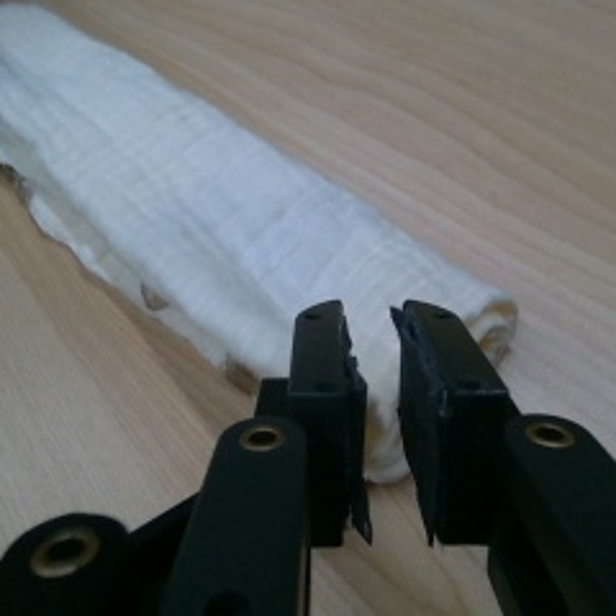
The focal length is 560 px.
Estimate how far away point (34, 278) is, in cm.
19.8
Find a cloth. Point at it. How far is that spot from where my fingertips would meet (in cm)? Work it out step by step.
Where the fingertips would meet: at (368, 350), depth ≈ 11.2 cm
Cloth: at (204, 222), depth ≈ 17.9 cm
Ahead = object depth − fingertip depth = 17.9 − 11.2 = 6.7 cm
Right of the fingertips ≈ -4.7 cm
Down from the fingertips ≈ -3.6 cm
Total distance = √(ahead² + right² + down²) = √(6.7² + (-4.7)² + (-3.6)²) = 8.9 cm
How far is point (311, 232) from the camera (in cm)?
16.7
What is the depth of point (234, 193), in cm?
18.3
